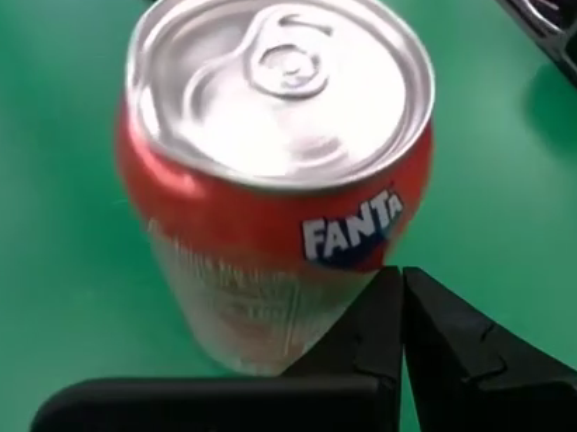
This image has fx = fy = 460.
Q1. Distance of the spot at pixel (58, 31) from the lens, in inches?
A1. About 9.7 inches from the camera.

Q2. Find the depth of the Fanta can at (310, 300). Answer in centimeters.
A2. Roughly 9.9 centimeters from the viewpoint.

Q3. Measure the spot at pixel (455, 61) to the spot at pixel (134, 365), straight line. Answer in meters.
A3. That's roughly 0.233 meters.

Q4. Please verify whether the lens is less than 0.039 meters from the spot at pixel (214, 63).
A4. no

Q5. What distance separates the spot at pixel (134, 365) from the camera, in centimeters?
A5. 16.4 centimeters, roughly.

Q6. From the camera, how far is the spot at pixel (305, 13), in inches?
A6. About 3.8 inches.

